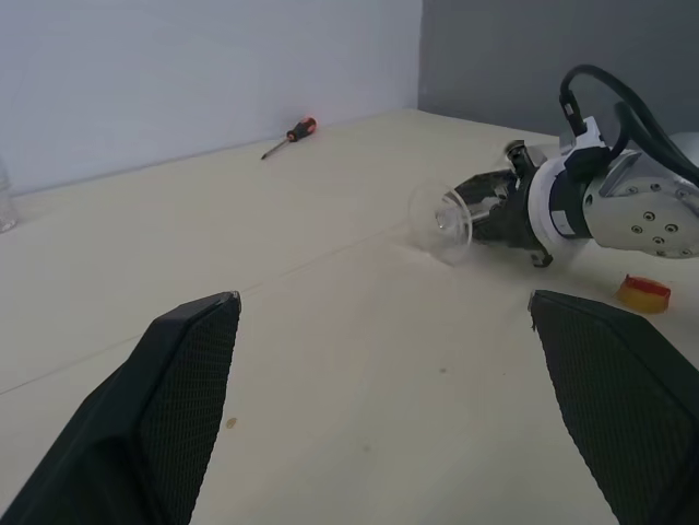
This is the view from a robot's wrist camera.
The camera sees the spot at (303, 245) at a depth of 0.39 metres.
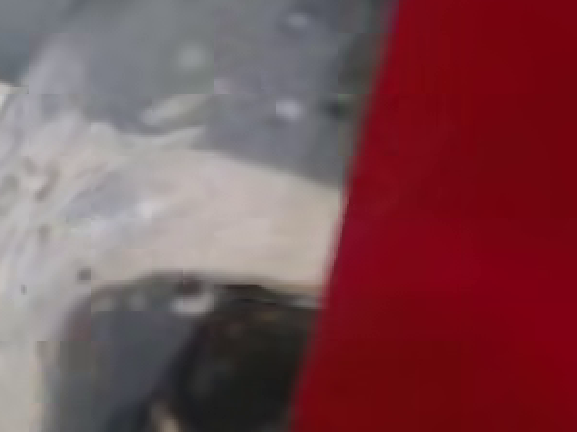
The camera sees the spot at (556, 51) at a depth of 0.09 metres.
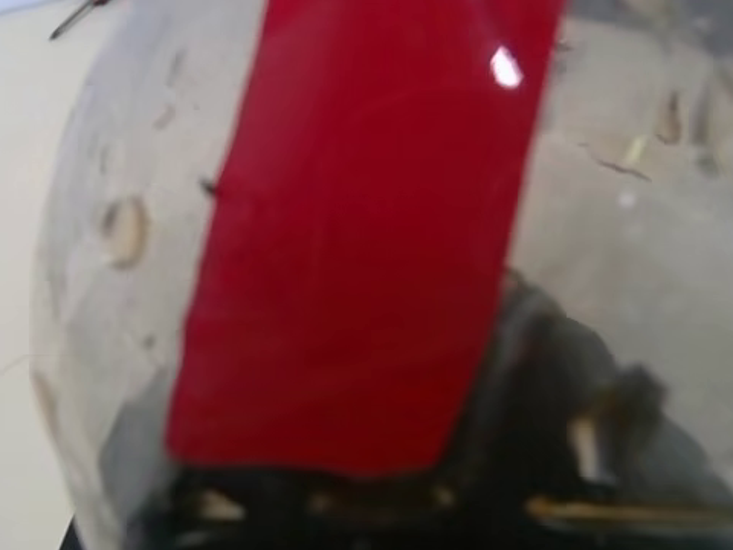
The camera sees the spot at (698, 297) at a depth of 0.18 metres.
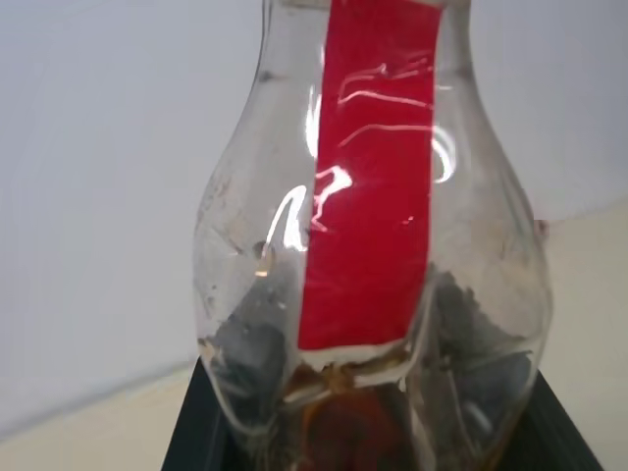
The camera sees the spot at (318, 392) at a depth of 0.06 metres.
